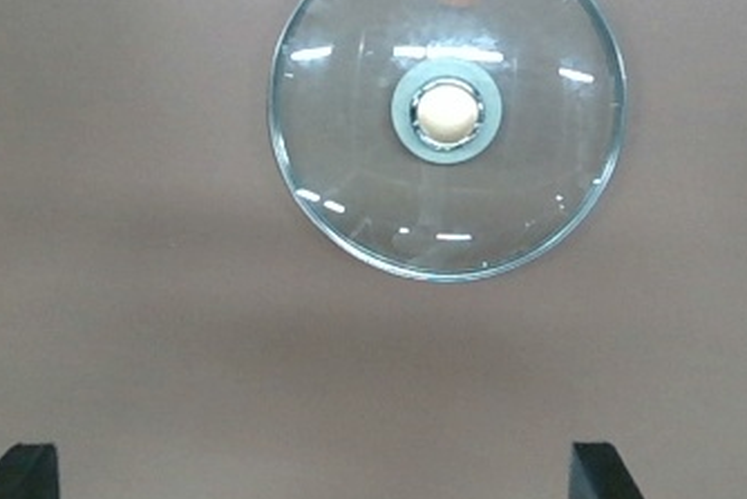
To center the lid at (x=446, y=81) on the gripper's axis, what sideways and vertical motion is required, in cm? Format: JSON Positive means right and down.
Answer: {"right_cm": 5.6, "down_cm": -6.2}
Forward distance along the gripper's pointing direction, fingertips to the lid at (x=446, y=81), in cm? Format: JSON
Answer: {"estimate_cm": 38.0}
